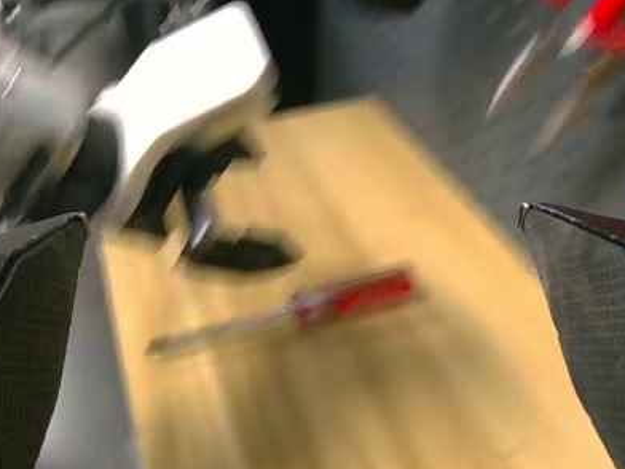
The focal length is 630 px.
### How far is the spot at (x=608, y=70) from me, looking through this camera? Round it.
I'd say 0.33 m.

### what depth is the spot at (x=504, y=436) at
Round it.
Estimated at 0.35 m.

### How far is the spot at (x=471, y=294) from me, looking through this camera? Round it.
Approximately 0.42 m.

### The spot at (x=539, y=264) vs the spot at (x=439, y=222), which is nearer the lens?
That's the spot at (x=539, y=264).

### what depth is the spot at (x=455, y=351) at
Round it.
0.39 m, roughly.

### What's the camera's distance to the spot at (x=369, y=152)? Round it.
Its depth is about 0.54 m.

